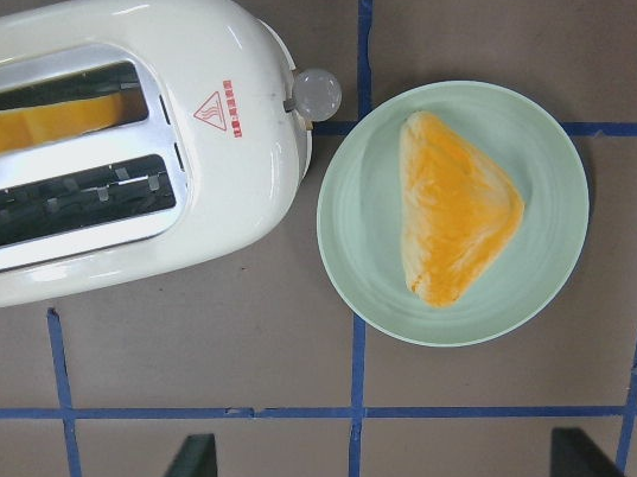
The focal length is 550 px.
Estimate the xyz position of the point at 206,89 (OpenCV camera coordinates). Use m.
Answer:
(-0.049, -0.066, 0.246)

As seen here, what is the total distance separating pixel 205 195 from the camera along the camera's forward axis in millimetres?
260

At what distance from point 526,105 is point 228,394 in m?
0.323

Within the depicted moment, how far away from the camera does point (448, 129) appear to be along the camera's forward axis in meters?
0.377

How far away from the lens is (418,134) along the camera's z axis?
371 mm

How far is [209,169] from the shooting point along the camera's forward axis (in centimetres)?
25.6

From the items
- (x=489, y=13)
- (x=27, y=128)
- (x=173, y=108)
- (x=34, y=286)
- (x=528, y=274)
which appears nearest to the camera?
(x=27, y=128)

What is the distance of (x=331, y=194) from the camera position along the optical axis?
0.397m

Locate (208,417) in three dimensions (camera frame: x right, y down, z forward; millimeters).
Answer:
(-93, 150, 466)

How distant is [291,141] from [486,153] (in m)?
0.192

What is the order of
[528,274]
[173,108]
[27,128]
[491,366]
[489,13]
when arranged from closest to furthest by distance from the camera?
[27,128]
[173,108]
[489,13]
[528,274]
[491,366]

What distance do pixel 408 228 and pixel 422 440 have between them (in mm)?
201

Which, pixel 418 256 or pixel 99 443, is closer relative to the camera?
pixel 418 256

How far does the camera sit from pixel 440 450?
1.543ft

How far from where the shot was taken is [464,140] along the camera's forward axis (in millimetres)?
380

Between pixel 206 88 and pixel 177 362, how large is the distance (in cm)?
27.4

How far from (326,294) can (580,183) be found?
0.676 feet

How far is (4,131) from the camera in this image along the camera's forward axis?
7.96 inches

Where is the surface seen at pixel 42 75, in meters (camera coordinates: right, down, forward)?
(-0.124, -0.073, 0.251)

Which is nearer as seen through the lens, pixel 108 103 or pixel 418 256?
pixel 108 103

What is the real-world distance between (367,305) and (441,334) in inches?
2.51

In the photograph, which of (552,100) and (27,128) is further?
(552,100)

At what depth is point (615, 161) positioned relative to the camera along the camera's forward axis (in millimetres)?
402
